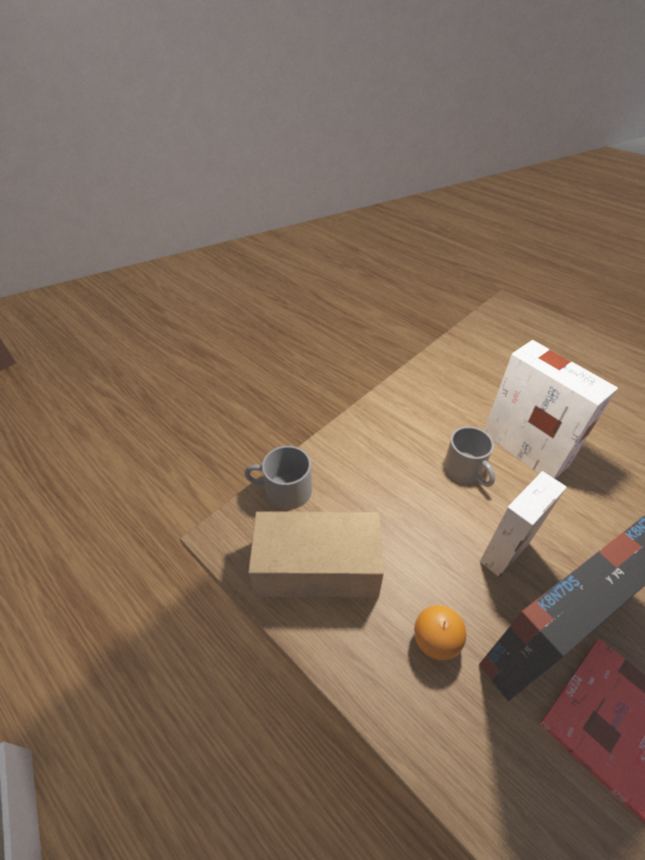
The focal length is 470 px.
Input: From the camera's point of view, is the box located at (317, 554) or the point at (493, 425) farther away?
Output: The point at (493, 425)
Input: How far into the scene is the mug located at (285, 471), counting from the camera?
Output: Roughly 0.906 meters
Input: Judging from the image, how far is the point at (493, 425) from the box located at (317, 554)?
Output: Roughly 0.462 meters
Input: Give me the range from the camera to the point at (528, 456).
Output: Roughly 0.903 meters
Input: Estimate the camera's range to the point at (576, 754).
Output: Roughly 0.602 meters
